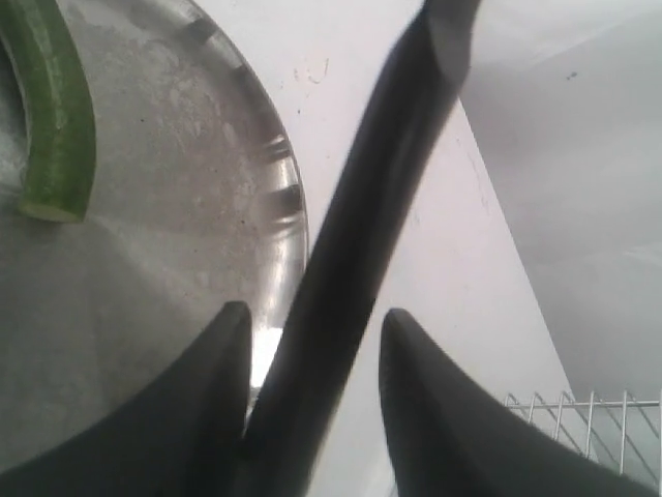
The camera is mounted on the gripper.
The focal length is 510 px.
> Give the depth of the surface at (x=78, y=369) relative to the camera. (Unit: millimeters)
Looks like 224 millimeters.
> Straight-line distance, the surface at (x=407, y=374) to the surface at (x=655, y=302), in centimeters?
Just about 68.2 centimeters.
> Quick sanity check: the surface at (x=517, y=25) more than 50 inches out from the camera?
no
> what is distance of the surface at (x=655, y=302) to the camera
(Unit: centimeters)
Maybe 65.3 centimeters.
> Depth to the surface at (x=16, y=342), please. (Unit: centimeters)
21.2 centimeters or so.
